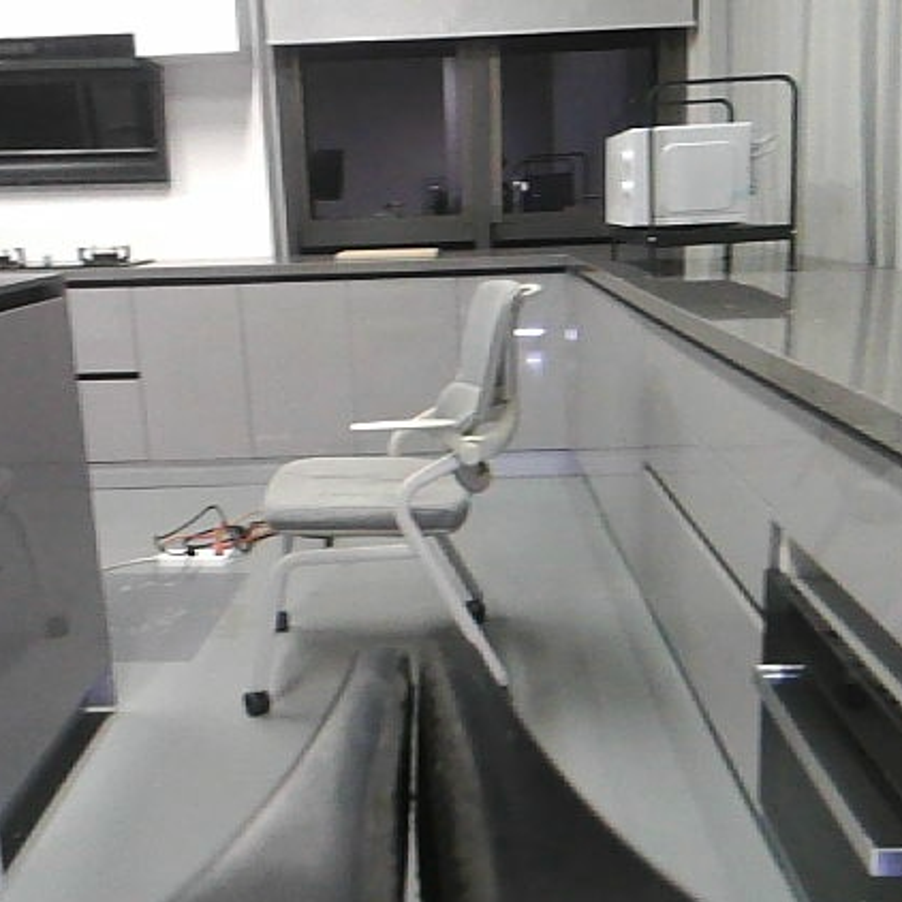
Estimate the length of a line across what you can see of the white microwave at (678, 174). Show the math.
Real size ≈ 24.2 cm
Edge pixels: (678, 127), (678, 225)
Size in the image = 225 - 127 = 98 px
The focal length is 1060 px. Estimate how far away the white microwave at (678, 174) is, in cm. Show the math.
Depth = focal length * real size / size in the image = 1060 * 24.2 / 98 = 261.8 cm
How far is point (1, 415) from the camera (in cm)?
177.1
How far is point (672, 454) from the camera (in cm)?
211.6
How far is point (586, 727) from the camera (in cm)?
213.7
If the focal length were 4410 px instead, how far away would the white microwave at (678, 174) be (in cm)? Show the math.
Depth = focal length * real size / size in the image = 4410 * 24.2 / 98 = 1089.0 cm
